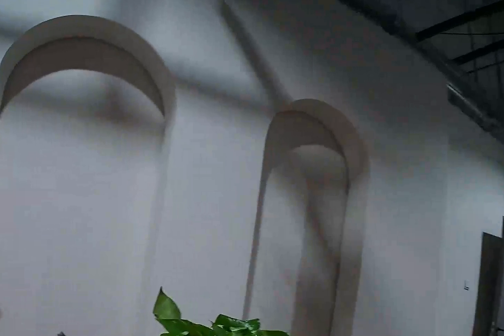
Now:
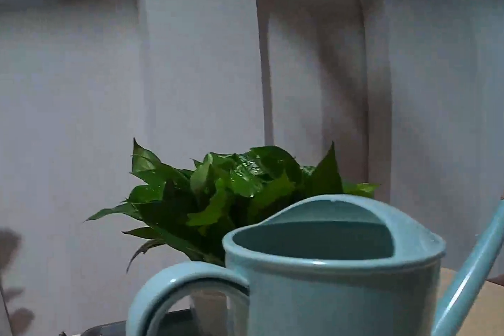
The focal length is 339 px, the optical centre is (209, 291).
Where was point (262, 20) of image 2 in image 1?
[264, 174]
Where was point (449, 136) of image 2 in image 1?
[410, 297]
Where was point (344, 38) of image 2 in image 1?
[329, 202]
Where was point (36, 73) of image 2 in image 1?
[61, 171]
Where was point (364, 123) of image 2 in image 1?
[335, 276]
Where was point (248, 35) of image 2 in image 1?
[250, 188]
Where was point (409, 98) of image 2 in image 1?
[378, 261]
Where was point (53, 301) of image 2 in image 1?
out of view
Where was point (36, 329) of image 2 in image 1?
out of view
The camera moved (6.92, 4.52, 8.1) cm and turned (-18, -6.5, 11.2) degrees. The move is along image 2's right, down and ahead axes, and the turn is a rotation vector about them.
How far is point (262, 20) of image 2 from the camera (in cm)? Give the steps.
Same point in image 1: (264, 174)
Lens distortion: too large to triangulate
Depth by eye ≈ 162.0 cm
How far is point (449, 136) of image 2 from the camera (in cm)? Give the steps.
Same point in image 1: (410, 297)
Lens distortion: too large to triangulate
Depth by eye ≈ 200.0 cm
